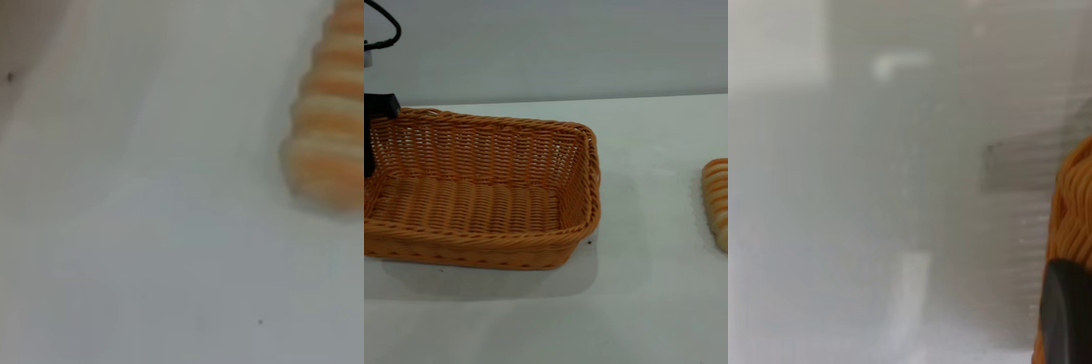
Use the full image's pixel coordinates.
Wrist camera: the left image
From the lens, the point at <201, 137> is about 499 millimeters away.
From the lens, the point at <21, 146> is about 504 millimeters away.
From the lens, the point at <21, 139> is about 505 millimeters away.
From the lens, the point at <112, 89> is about 514 millimeters away.
